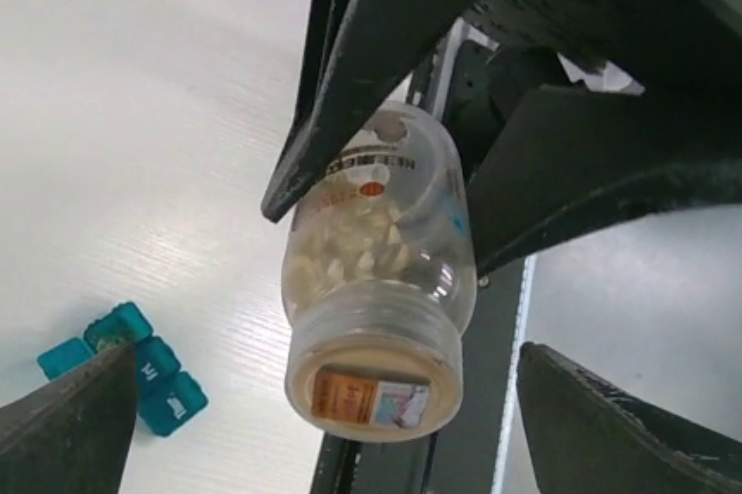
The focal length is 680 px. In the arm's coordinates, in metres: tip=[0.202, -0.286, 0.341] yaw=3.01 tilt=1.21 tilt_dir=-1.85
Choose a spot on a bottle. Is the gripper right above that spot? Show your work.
Bottle: pixel (377, 282)
Spot straight below the gripper: (327, 358)
Error right in the picture ≈ 0.008 m
Error up in the picture ≈ 0.016 m
Picture right, in the arm's axes = (cos(yaw), sin(yaw)) = (cos(3.01), sin(3.01)) = (-0.991, 0.131)
Picture up, in the arm's axes = (-sin(yaw), cos(yaw)) = (-0.131, -0.991)
Move = error right · picture right + error up · picture up = 0.008 · (-0.991, 0.131) + 0.016 · (-0.131, -0.991) = (-0.010, -0.015) m
Goal = tip + move = (0.202, -0.286) + (-0.010, -0.015) = (0.192, -0.301) m
Distance to move = √((-0.010)² + (-0.015)²) = 0.018 m
Lined up (within 0.02 m)? 0.018 < 0.02, so yes
